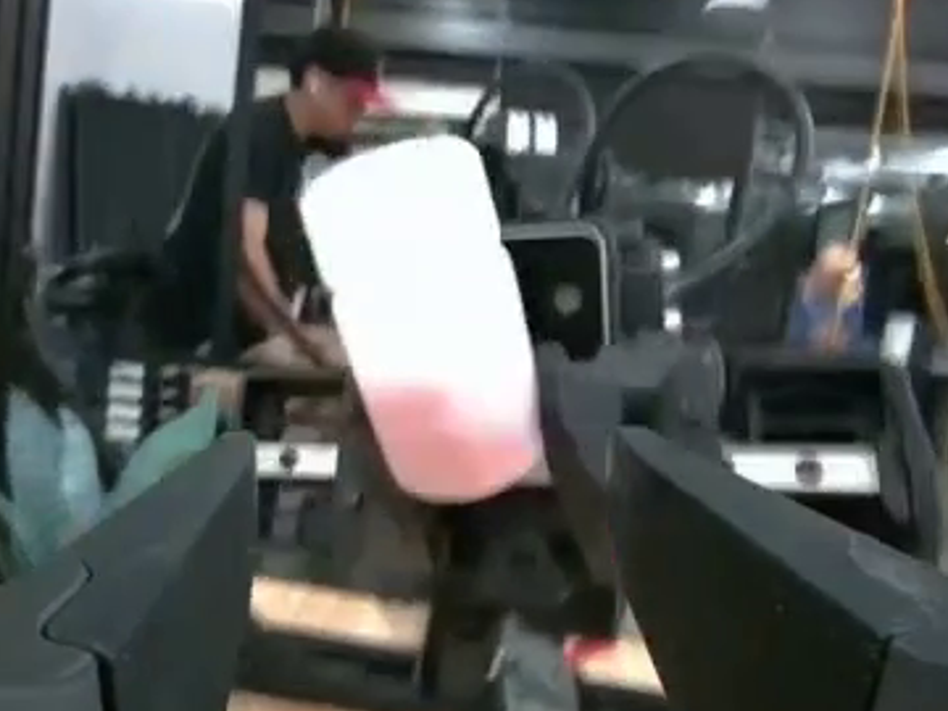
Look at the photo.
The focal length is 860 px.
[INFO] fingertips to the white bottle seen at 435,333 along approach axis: 7 centimetres
